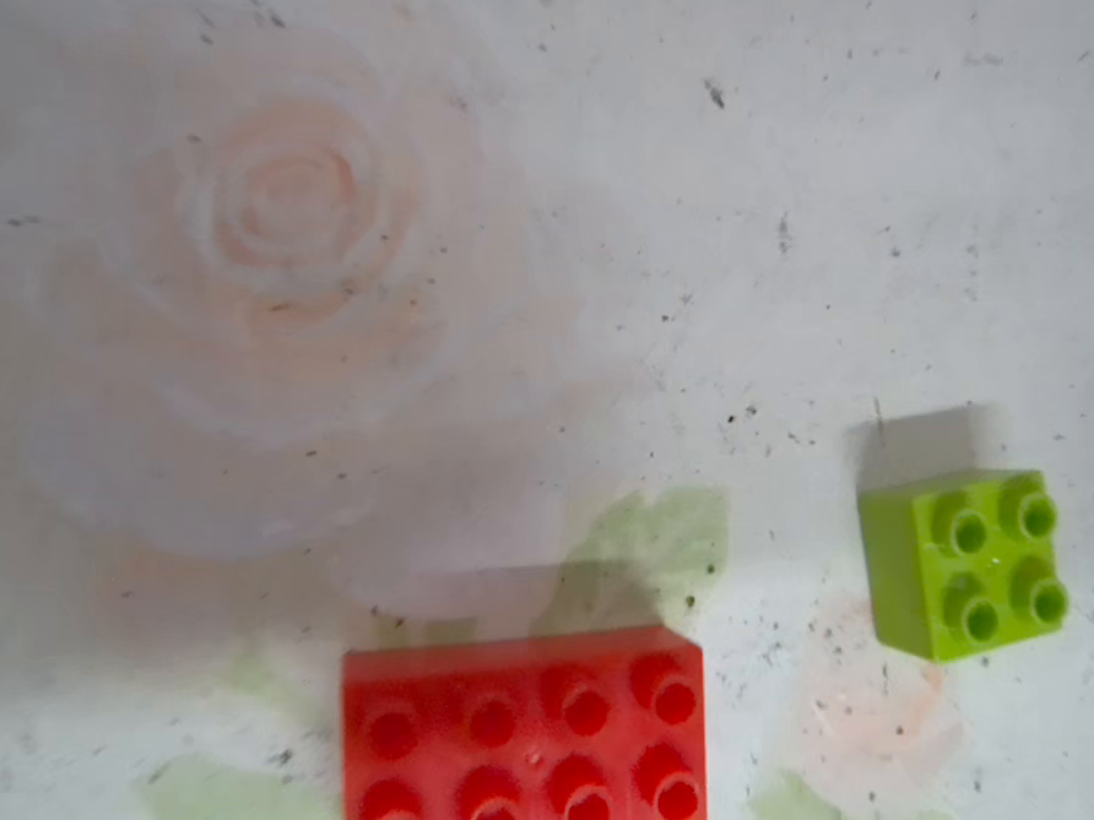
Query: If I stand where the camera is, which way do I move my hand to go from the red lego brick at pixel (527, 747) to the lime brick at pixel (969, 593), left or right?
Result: right
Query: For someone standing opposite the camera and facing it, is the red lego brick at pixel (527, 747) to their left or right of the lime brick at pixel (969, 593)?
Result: right
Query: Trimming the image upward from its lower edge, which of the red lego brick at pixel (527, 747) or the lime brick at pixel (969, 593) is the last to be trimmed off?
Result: the lime brick
